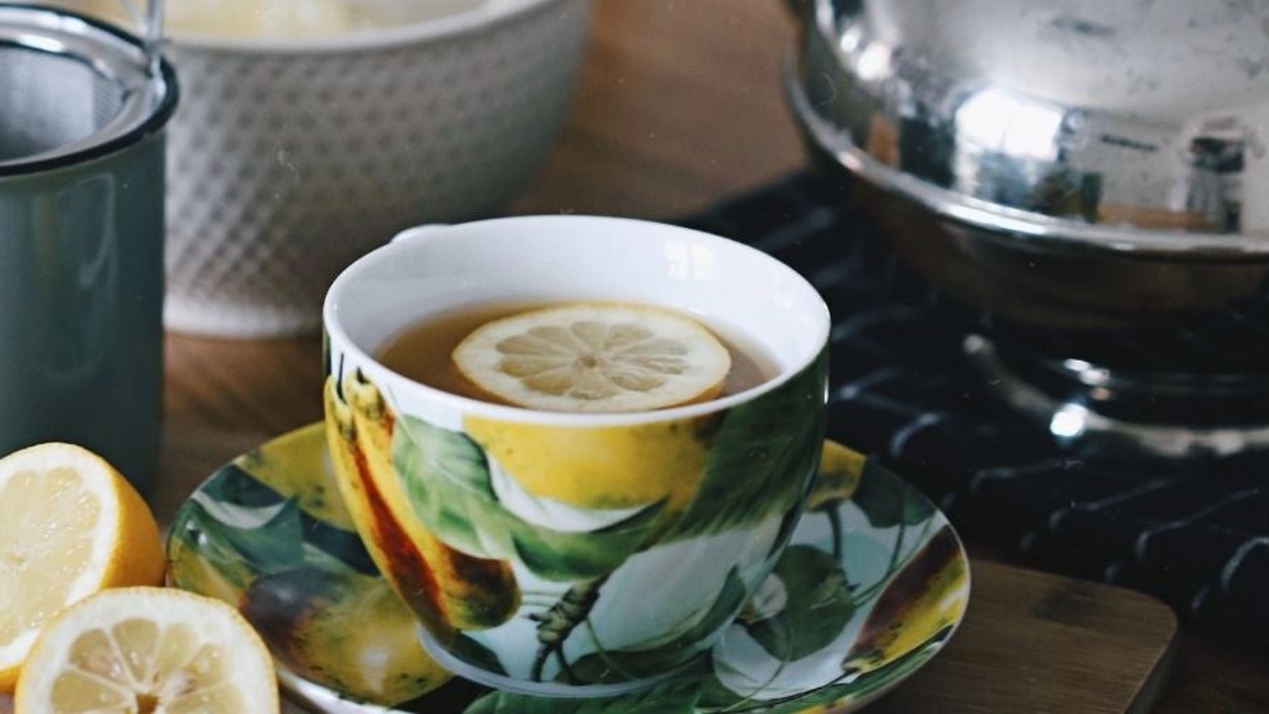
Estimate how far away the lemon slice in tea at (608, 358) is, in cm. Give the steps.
Edge pixels: (450, 358), (732, 358)
Physical size ≈ 5.6 cm
Apparent size = 732 − 450 = 282 px
Focal length ≈ 4120 px
Distance from the camera = focal length × physical size ÷ apparent size = 4120 × 5.6 ÷ 282 = 81.8 cm
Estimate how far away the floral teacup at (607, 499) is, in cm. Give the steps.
Edge pixels: (326, 442), (824, 442)
Physical size ≈ 9.6 cm
Apparent size = 824 − 326 = 498 px
Distance from the camera = focal length × physical size ÷ apparent size = 4120 × 9.6 ÷ 498 = 79.4 cm
